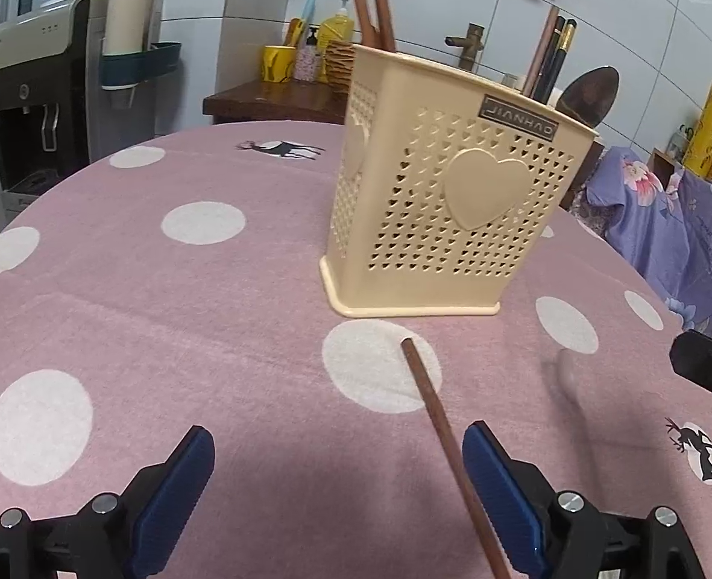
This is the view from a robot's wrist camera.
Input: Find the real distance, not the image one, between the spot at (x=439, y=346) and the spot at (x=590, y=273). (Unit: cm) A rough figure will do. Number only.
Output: 28
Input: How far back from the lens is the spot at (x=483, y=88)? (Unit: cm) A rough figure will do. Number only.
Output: 15
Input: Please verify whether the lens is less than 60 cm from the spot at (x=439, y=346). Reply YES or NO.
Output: YES
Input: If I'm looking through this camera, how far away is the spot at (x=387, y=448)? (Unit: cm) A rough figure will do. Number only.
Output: 17
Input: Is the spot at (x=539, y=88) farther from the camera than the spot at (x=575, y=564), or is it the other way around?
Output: spot at (x=539, y=88)
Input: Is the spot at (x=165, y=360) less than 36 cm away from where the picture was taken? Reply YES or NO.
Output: YES
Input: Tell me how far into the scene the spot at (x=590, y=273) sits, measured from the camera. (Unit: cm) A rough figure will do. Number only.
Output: 38
